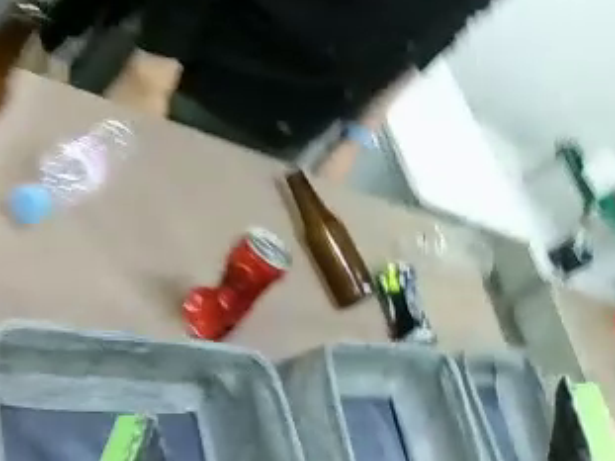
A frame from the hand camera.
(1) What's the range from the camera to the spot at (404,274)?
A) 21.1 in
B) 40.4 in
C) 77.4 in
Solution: B)
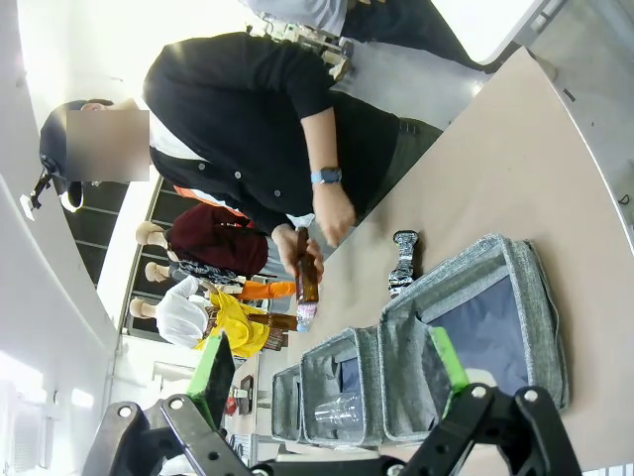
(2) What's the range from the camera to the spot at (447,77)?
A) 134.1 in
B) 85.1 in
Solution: B)
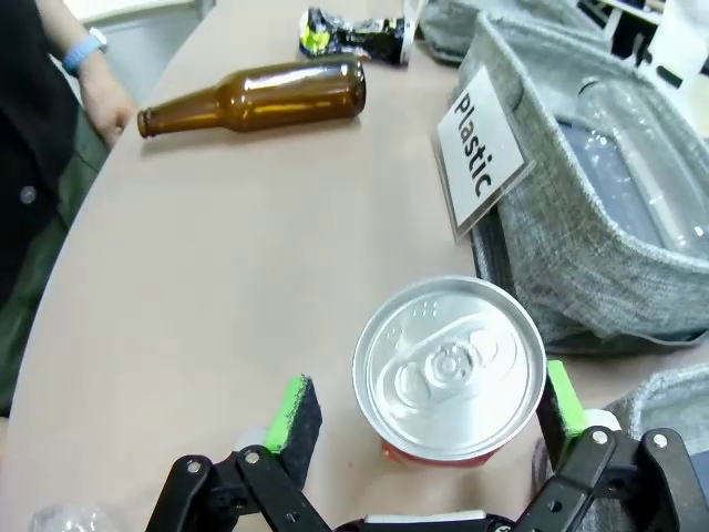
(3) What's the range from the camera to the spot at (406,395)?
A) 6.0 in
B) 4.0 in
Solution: B)
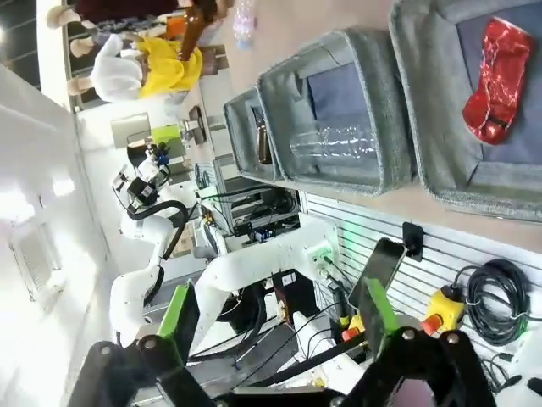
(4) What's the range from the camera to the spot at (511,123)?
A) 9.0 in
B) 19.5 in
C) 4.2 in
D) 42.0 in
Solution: A)
